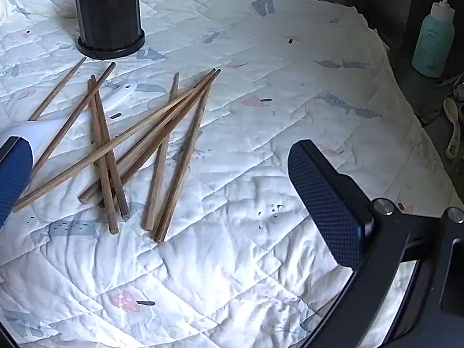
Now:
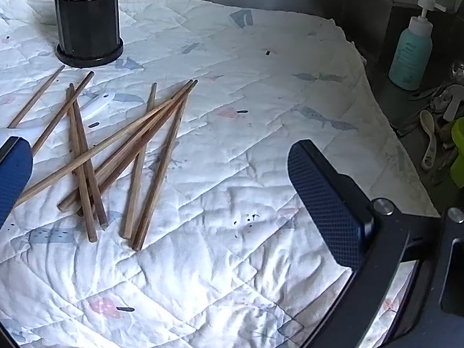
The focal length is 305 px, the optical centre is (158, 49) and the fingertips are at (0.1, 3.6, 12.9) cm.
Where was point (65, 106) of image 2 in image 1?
[86, 97]
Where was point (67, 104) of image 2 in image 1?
[88, 95]
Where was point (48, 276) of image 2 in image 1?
[67, 269]
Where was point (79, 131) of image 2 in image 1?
[101, 122]
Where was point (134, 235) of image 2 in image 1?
[156, 226]
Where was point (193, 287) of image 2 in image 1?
[216, 280]
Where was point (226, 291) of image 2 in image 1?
[250, 284]
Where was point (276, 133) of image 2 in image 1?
[300, 121]
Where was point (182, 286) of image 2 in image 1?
[204, 279]
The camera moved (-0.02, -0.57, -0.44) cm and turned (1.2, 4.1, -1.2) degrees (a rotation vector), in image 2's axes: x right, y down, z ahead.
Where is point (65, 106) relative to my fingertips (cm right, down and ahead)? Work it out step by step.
Match in image 1: (86, 97)
Lens distortion: small
With the camera's turn undone = (86, 97) rotated by (-1.2, -4.1, 1.2) degrees = (61, 103)
Shift in x = 61 − 65 = -4 px, too small to triangulate
Estimated depth ≈ 35.1 cm
Right of the camera ≈ -11.2 cm
Down from the camera ≈ 6.8 cm
Offset = (right, down, depth) − fingertips = (-11.2, 6.8, 35.1) − (0.1, 3.6, 12.9) = (-11.3, 3.2, 22.2) cm
If I closed now, would that point be between the fingertips? no
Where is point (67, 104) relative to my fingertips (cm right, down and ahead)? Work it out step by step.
Match in image 1: (88, 95)
Lens distortion: small
With the camera's turn undone = (88, 95) rotated by (-1.2, -4.1, 1.2) degrees = (63, 101)
Shift in x = 63 − 67 = -4 px, too small to triangulate
Estimated depth ≈ 35.3 cm
Right of the camera ≈ -11.0 cm
Down from the camera ≈ 6.6 cm
Offset = (right, down, depth) − fingertips = (-11.0, 6.6, 35.3) − (0.1, 3.6, 12.9) = (-11.1, 3.0, 22.4) cm
If I closed now, would that point be between the fingertips? no
